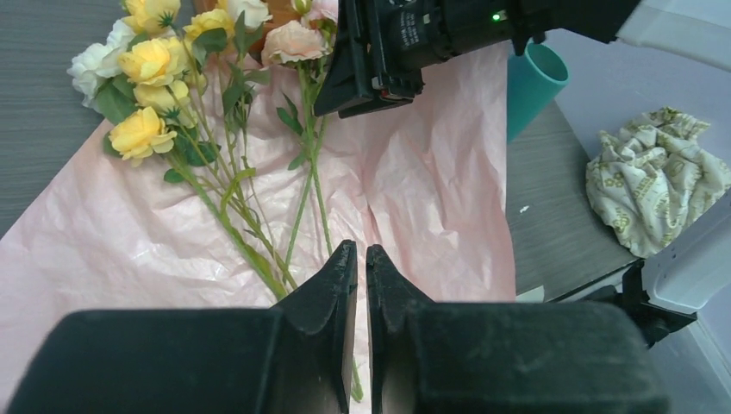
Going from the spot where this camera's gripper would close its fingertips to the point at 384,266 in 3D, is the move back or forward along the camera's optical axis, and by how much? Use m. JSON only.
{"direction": "back", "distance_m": 0.034}

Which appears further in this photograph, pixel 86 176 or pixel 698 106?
pixel 698 106

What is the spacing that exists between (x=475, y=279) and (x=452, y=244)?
47mm

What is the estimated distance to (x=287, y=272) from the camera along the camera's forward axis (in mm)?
412

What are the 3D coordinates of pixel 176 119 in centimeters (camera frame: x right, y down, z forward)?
(-20.4, -9.7, 39.9)

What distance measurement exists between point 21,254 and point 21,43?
0.803 ft

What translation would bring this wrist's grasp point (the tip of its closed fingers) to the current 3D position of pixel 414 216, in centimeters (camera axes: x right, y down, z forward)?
(6.1, -0.9, 30.0)

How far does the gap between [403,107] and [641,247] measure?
56.0cm

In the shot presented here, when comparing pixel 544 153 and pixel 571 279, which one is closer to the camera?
pixel 571 279

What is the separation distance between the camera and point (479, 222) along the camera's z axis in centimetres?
40.6

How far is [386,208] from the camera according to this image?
0.469 m

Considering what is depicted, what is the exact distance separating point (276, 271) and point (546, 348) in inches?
15.89

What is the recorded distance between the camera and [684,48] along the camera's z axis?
251 mm

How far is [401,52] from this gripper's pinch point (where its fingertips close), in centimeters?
23.3

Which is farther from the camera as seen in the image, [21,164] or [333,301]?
[21,164]

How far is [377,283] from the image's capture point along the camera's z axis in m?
0.100

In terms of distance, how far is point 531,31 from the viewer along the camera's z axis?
0.268 meters

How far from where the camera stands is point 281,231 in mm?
433

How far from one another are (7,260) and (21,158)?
10.3 cm

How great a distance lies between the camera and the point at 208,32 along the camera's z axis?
42.7 centimetres

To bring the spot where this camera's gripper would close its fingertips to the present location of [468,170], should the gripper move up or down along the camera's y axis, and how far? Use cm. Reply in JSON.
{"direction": "up", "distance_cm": 5.9}

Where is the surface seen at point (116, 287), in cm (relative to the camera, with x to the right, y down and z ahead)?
(-23.3, 7.3, 34.6)

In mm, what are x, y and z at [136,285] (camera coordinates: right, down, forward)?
(-219, 72, 353)

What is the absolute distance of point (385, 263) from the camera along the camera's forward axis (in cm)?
11.9

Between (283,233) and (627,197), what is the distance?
2.017 feet

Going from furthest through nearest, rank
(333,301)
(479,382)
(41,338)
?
(41,338)
(333,301)
(479,382)

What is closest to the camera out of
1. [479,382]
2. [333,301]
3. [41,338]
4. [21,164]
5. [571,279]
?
[479,382]
